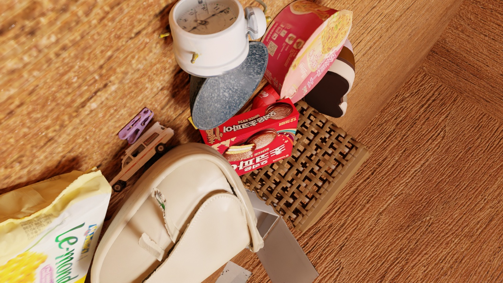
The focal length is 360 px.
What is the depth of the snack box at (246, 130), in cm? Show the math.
Edges: (205, 144), (296, 109)
Real span across the view ~ 16.4 cm
Span in the image = sqrt((296 - 205)**2 + (144 - 109)**2) = 97 px
Depth = focal length * real span / span in the image = 360 * 16.4 / 97 = 60.9 cm
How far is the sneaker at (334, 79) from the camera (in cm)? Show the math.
Edges: (351, 43), (306, 103)
Real span across the view ~ 18.3 cm
Span in the image = sqrt((351 - 306)**2 + (103 - 43)**2) = 75 px
Depth = focal length * real span / span in the image = 360 * 18.3 / 75 = 87.8 cm
